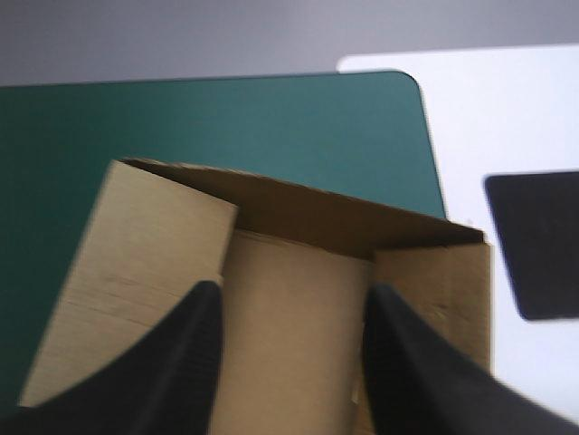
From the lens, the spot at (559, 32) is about 49.8 centimeters away.
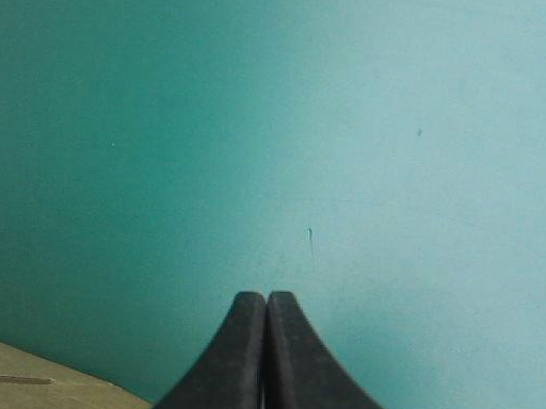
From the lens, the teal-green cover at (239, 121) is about 34.3 centimeters away.
